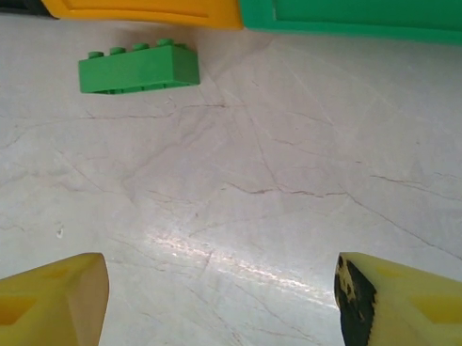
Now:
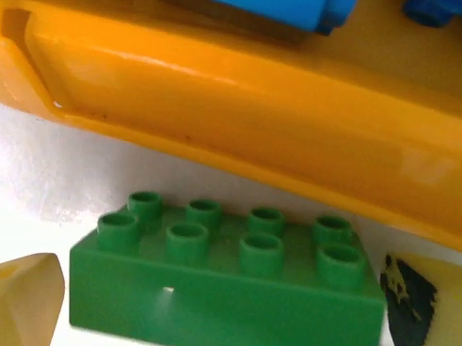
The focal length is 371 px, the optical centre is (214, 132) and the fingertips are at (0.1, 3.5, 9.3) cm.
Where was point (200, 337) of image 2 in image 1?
[120, 79]
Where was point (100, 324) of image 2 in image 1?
[91, 89]
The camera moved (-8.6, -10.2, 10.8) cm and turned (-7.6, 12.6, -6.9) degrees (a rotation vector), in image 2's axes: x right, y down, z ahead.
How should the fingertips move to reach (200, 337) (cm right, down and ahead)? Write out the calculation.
In image 1: (120, 79)
Lens distortion: small
Without the rotation = (120, 79) rotated by (7.6, -12.6, 6.9) degrees = (33, 3)
Disparity in y = 3 - 337 = -334 px
Pixels from centre = 3 - 132 = -129 px
Depth = (focal length * move down - pixels from centre * move ahead) / disparity = (371 * (-10.2) - (-129) * 10.8) / (-334) = (-3784.2 - (-1393.2)) / (-334) = -2391 / (-334) = 7.2 cm
Right of the camera = (x - centre x) * depth / focal length = (200 - 214) * 7.2 / 371 = -0.3 cm
Down from the camera = (y - centre y) * depth / focal length = (337 - 132) * 7.2 / 371 = 4.0 cm
From the fingertips = (right, down, depth) - fingertips = (-0.3, 4.0, 7.2) - (0.1, 3.5, 9.3) = (-0.4, 0.5, -2.1) cm
Between the fingers? yes
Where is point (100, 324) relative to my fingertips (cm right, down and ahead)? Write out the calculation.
In image 1: (91, 89)
Lens distortion: small
Without the rotation = (91, 89) rotated by (7.6, -12.6, 6.9) degrees = (-3, 8)
Disparity in y = 8 - 324 = -316 px
Pixels from centre = 8 - 132 = -124 px
Depth = (focal length * move down - pixels from centre * move ahead) / disparity = (371 * (-10.2) - (-124) * 10.8) / (-316) = (-3784.2 - (-1339.2)) / (-316) = -2445 / (-316) = 7.7 cm
Right of the camera = (x - centre x) * depth / focal length = (100 - 214) * 7.7 / 371 = -2.4 cm
Down from the camera = (y - centre y) * depth / focal length = (324 - 132) * 7.7 / 371 = 4.0 cm
From the fingertips = (right, down, depth) - fingertips = (-2.4, 4.0, 7.7) - (0.1, 3.5, 9.3) = (-2.5, 0.5, -1.6) cm
Between the fingers? maybe
